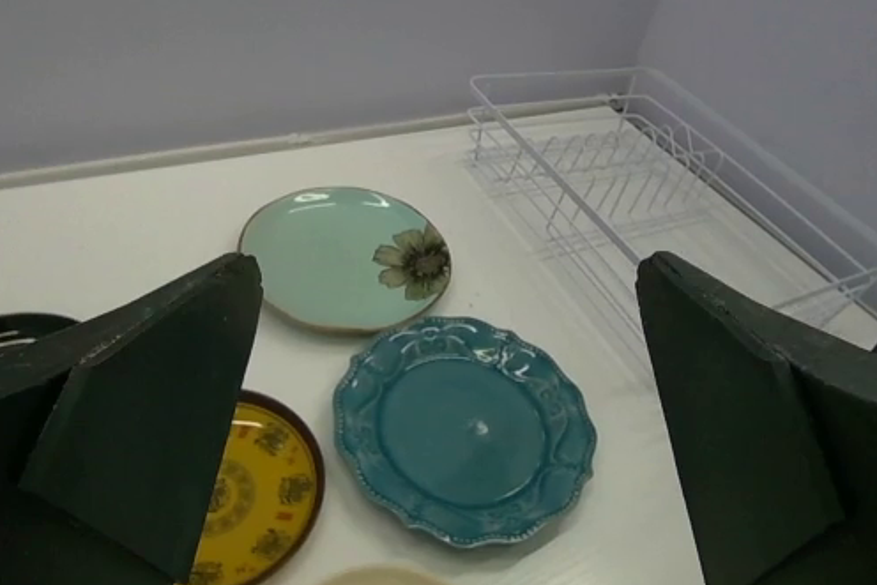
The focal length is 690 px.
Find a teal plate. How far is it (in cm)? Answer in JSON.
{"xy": [464, 432], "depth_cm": 53.7}
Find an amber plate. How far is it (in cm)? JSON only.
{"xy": [267, 493], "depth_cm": 46.5}
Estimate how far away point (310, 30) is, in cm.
76.0
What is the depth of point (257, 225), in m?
0.651
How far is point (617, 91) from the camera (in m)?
1.125
